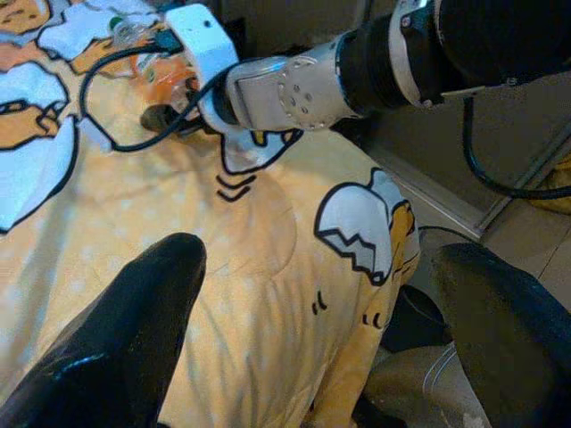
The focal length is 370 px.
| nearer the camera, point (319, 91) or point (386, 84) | point (386, 84) |
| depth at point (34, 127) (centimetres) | 36.6 |
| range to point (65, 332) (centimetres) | 6.3 |
